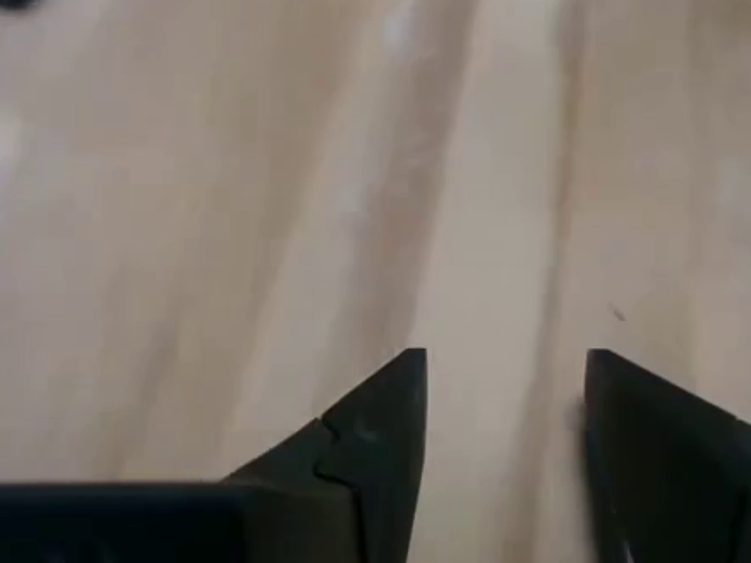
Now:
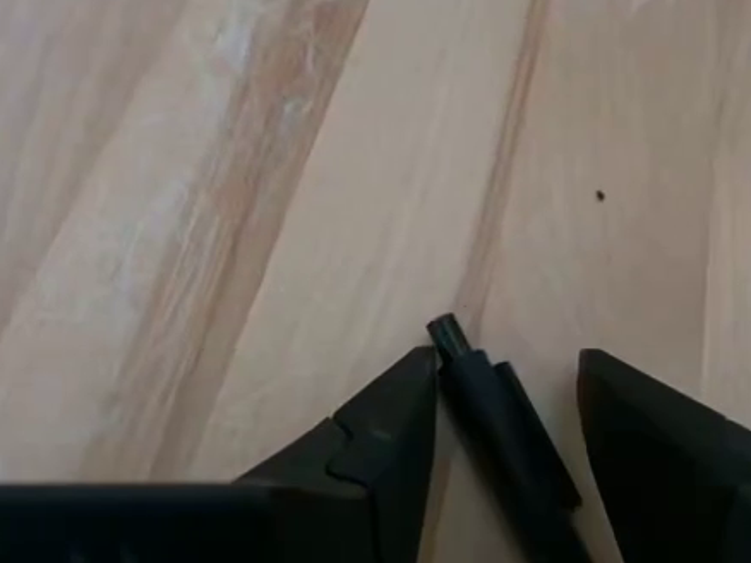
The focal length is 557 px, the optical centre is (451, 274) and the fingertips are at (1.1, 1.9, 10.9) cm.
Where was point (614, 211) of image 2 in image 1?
[628, 326]
